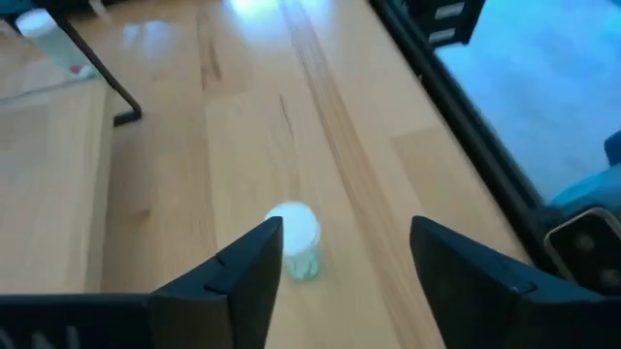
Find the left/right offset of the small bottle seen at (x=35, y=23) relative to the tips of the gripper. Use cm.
My estimate is 24.1 cm left.
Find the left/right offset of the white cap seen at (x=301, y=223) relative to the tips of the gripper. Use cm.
My estimate is 1.6 cm left.
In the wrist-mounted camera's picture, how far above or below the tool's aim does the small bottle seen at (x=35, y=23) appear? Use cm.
8.7 cm up relative to the gripper axis.
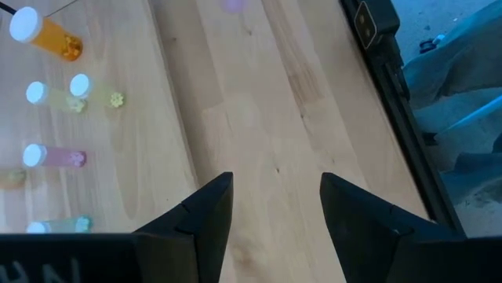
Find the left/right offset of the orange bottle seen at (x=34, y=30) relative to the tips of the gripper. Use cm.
My estimate is 28.4 cm left.
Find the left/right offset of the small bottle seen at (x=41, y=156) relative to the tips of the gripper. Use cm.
My estimate is 25.6 cm left.
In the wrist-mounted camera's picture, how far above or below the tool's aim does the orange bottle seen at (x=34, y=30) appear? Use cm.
8.1 cm up relative to the gripper axis.
